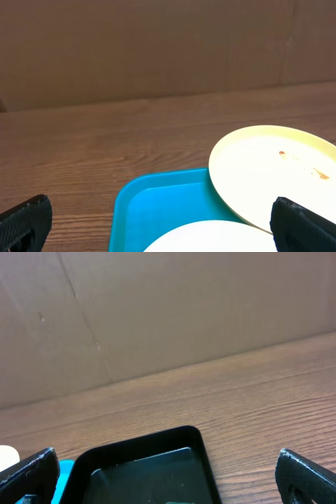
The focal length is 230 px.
[INFO] the tray @ (160,203) z distance from camera (centimeters): 30.3
[INFO] the yellow-green plate @ (291,175) z distance from camera (centimeters): 31.5
[INFO] the point at (113,28) z distance from camera (centimeters): 52.0
